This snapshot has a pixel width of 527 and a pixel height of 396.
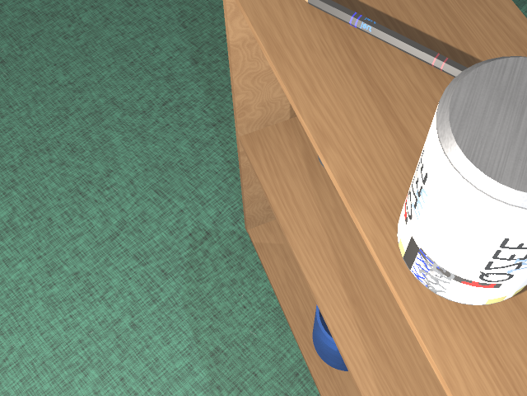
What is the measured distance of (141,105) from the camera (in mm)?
911

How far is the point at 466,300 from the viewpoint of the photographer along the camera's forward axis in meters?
0.334

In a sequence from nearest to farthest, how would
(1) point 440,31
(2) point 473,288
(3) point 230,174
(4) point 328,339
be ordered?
(2) point 473,288, (1) point 440,31, (4) point 328,339, (3) point 230,174

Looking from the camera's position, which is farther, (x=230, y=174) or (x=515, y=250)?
(x=230, y=174)

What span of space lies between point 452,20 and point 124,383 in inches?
20.10

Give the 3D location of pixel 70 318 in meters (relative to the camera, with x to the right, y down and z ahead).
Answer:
(-0.220, 0.138, 0.766)

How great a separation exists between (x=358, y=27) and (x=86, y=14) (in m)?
0.670

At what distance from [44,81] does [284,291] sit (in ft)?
1.496

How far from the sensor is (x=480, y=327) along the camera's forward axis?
33.7cm

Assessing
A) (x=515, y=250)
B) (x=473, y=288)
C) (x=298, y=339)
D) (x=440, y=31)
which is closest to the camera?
(x=515, y=250)

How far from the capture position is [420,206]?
1.002 feet

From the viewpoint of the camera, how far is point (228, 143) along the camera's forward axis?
878mm

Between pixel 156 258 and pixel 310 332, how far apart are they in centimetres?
20.3

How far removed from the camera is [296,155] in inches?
24.54

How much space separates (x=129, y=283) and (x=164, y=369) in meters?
0.111

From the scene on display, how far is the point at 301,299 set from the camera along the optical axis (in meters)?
0.764

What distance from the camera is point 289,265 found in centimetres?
78.5

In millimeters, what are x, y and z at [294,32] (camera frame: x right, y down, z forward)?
(20, -107, 434)

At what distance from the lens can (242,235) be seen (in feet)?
2.667

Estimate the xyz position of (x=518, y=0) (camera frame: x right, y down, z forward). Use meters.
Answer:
(0.376, -0.291, 0.990)

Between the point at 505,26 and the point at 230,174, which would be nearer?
the point at 505,26

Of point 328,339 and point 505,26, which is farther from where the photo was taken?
point 328,339

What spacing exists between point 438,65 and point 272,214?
1.359 feet
